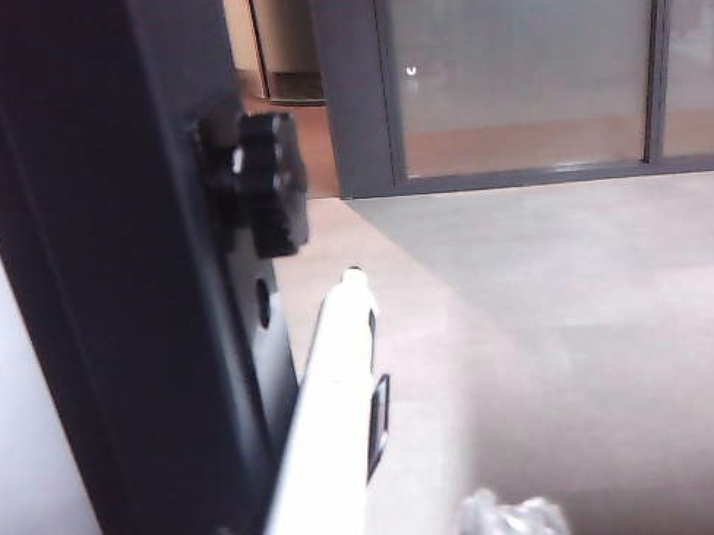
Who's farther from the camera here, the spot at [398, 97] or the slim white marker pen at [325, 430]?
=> spot at [398, 97]
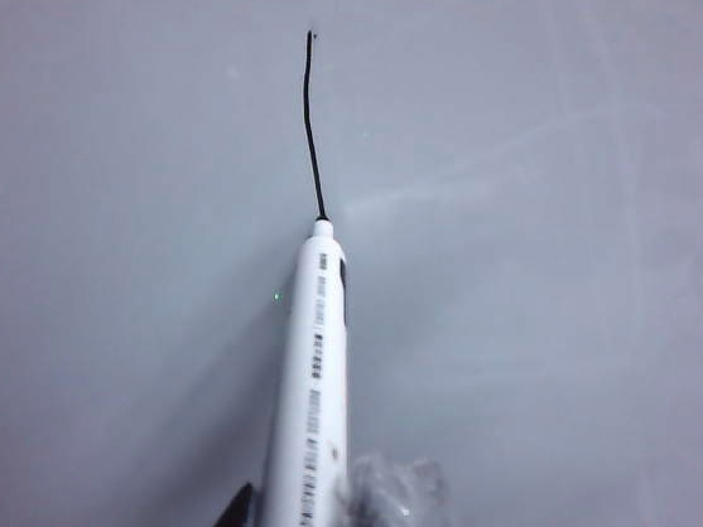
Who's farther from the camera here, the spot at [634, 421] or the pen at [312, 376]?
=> spot at [634, 421]
